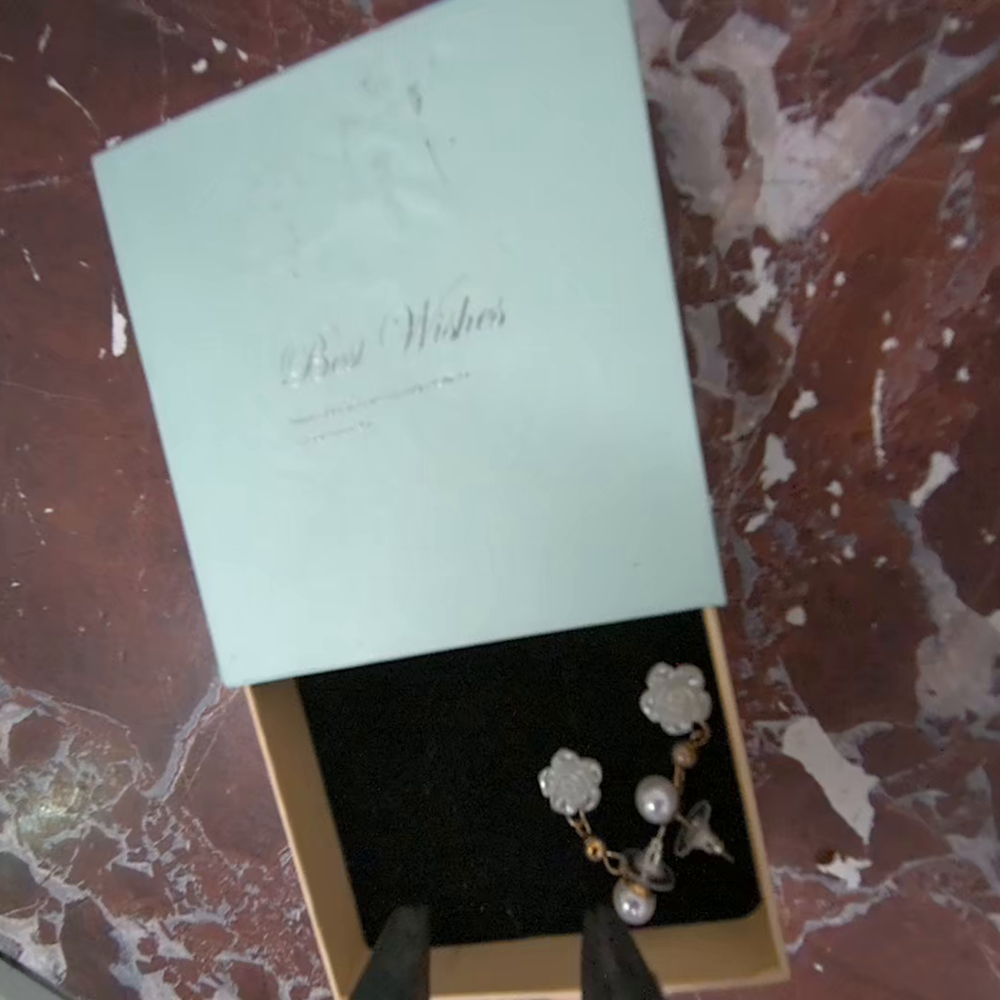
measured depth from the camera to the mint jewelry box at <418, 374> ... 10.5 centimetres
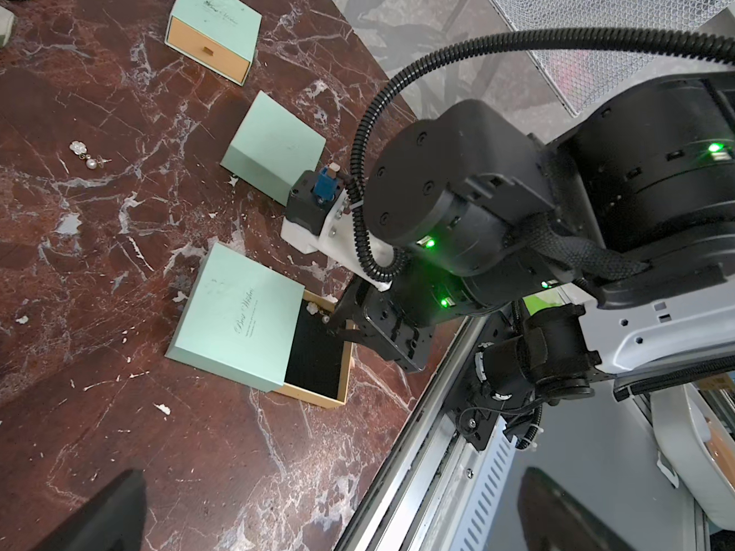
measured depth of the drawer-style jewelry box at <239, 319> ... 31.2 centimetres
